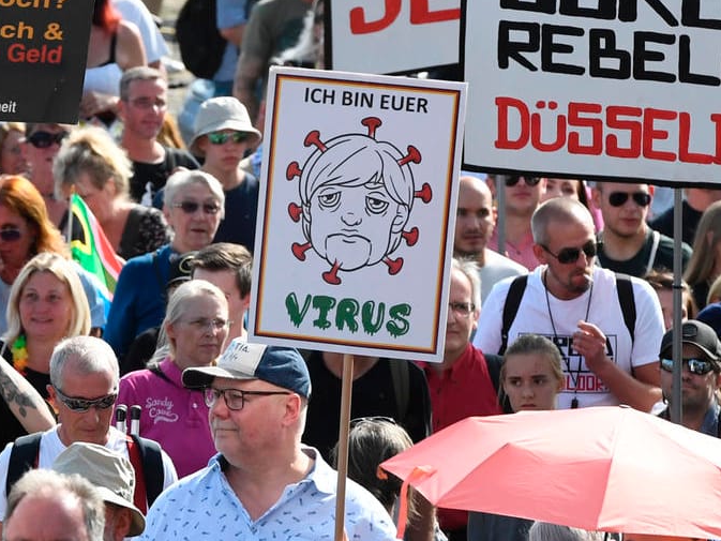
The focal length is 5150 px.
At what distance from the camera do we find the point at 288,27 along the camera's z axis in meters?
29.5

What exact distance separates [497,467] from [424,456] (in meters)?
0.36

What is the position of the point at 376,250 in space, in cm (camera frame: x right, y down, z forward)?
(5, -6, 1476)

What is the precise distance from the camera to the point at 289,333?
48.1 ft

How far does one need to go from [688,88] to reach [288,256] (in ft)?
7.39

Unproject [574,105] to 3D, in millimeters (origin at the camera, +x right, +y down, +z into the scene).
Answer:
(690, -532, 16680)

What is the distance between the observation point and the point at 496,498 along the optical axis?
13.9 meters

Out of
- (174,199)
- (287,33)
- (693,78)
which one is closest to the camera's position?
(693,78)

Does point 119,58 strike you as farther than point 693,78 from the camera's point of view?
Yes

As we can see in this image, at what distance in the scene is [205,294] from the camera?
16.4 meters

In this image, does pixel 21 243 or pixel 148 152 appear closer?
pixel 21 243

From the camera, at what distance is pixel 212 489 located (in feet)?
44.7

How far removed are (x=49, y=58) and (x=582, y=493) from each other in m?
2.27

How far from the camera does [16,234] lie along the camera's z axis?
18780 millimetres

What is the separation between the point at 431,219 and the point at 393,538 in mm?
1700

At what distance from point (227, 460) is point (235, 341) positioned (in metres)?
0.79

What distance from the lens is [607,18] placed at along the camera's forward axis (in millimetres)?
16767

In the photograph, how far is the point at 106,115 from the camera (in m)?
27.2

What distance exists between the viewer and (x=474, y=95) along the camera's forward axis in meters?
16.8

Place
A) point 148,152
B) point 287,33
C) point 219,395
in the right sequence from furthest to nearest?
1. point 287,33
2. point 148,152
3. point 219,395

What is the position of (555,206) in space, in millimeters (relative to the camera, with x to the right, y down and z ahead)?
(702, -231, 18615)

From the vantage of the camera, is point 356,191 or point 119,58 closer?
point 356,191

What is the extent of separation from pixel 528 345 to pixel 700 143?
1125mm
